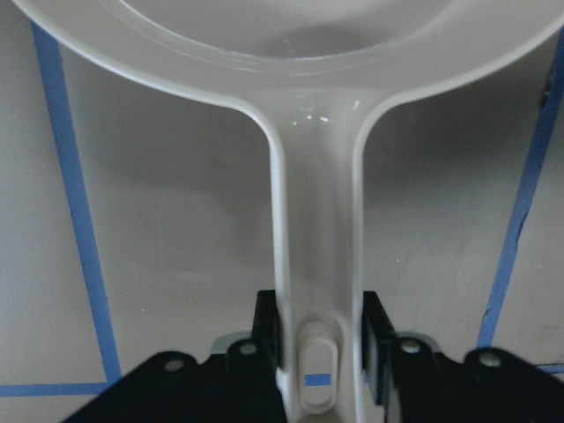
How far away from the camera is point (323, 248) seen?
5.84 inches

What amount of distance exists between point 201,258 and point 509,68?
0.602 feet

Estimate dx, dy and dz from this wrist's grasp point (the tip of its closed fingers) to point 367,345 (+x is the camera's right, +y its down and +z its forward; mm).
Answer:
(15, 6, -21)

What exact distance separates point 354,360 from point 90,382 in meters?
0.194

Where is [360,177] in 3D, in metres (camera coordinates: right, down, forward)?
(0.025, -0.011, 0.143)

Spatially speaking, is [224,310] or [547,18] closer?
[547,18]

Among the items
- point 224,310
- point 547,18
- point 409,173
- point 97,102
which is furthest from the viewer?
point 224,310

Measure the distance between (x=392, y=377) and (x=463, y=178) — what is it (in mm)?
149

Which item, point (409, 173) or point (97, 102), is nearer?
point (97, 102)

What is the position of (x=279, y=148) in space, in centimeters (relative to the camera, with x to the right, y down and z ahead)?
(-0.3, -2.1, 14.0)

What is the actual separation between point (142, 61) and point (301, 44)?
68 mm

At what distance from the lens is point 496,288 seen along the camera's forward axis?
0.814 ft

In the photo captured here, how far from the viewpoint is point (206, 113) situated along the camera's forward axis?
196 millimetres

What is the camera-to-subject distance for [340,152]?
0.144 m

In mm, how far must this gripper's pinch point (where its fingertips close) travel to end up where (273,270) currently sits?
77

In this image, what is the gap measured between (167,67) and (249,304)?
141 mm

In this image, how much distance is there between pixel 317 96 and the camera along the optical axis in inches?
5.70

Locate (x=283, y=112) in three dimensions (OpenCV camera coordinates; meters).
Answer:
(-0.002, -0.034, 0.143)

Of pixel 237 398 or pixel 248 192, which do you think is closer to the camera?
pixel 237 398

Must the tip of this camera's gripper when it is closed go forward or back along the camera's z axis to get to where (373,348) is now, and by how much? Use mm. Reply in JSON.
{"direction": "back", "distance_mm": 30}

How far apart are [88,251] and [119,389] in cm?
14.6

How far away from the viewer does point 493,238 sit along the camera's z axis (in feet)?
0.767

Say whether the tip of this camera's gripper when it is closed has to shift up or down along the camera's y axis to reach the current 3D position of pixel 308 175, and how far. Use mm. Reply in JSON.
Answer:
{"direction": "up", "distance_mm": 51}

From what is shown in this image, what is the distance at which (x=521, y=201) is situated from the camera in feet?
0.741

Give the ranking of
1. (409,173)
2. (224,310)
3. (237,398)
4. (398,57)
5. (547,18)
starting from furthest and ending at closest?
(224,310), (409,173), (398,57), (547,18), (237,398)

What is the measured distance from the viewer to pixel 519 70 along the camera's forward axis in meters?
0.198

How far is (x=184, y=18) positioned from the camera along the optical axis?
169 millimetres
